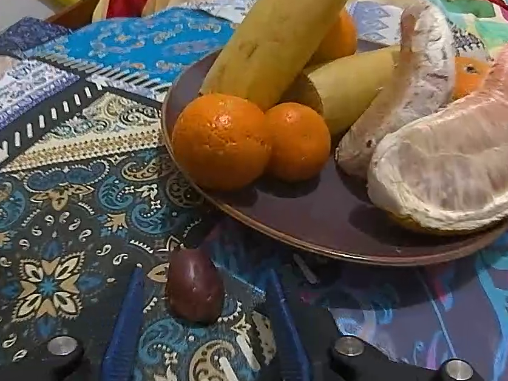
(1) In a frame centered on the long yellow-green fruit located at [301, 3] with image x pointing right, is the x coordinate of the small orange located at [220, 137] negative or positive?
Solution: negative
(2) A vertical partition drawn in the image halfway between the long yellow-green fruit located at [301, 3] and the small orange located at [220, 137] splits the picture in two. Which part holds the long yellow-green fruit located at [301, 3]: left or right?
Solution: right
